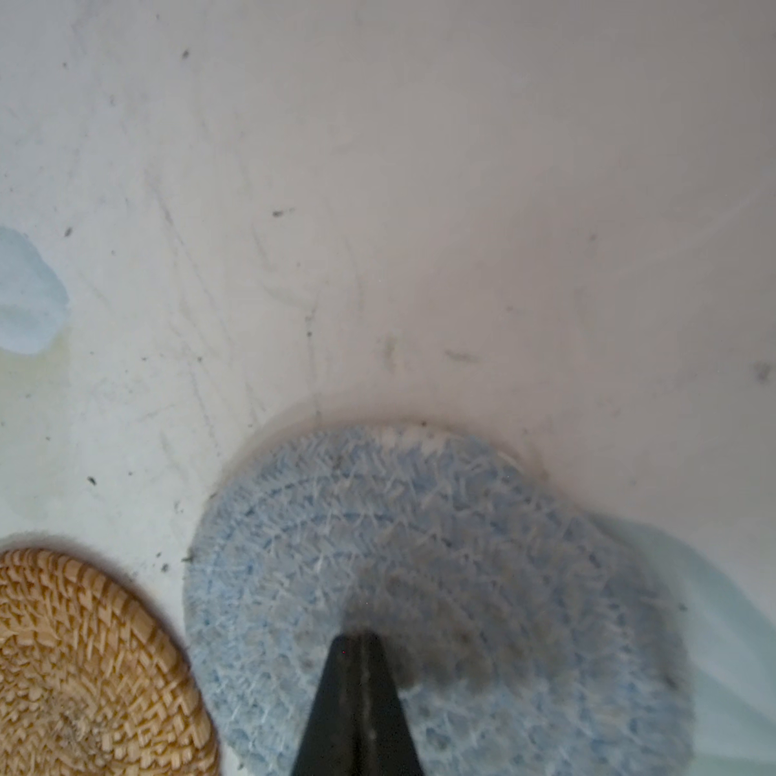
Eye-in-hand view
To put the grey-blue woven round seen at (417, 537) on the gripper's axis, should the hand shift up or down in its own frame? up
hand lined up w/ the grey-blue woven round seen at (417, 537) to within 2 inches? yes
